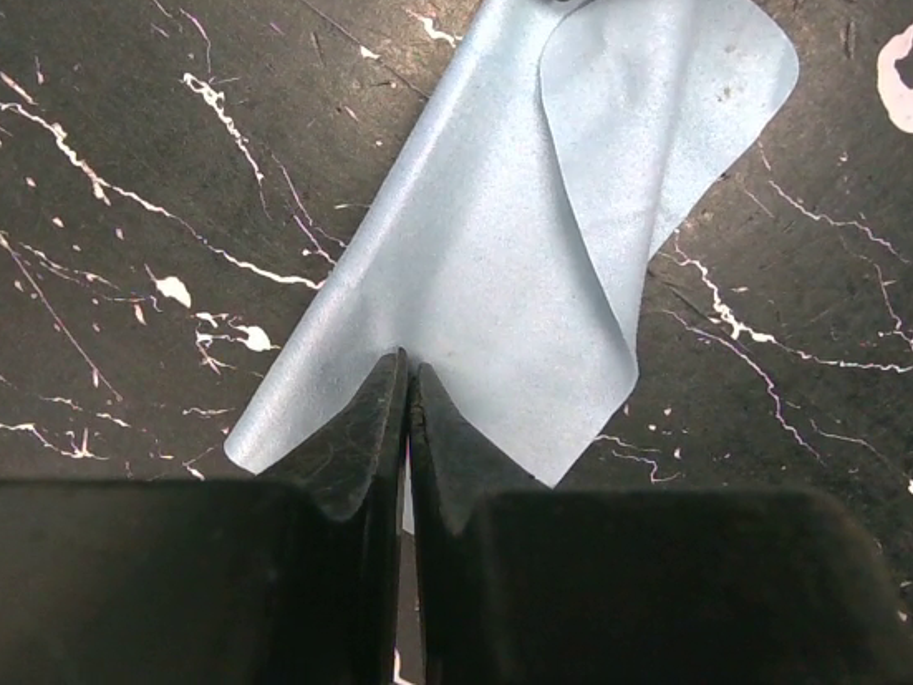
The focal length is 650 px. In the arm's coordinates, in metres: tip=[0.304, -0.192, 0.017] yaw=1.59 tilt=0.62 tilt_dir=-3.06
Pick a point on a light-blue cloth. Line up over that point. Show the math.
Light-blue cloth: pixel (585, 116)
Going straight down, the gripper lands at: (403, 368)
Error right in the image ~ 0.037 m
Error up in the image ~ 0.057 m
Image right, in the arm's axes = (cos(yaw), sin(yaw)) = (cos(1.59), sin(1.59)) = (-0.019, 1.000)
Image up, in the arm's axes = (-sin(yaw), cos(yaw)) = (-1.000, -0.019)
Move = error right * image right + error up * image up = 0.037 * (-0.019, 1.000) + 0.057 * (-1.000, -0.019) = (-0.058, 0.036) m
New position = tip + move = (0.304, -0.192) + (-0.058, 0.036) = (0.246, -0.156) m
Length of the move = sqrt((-0.058)**2 + 0.036**2) = 0.068 m
Lined up to begin with (within 0.02 m)? 0.068 >= 0.02, so no
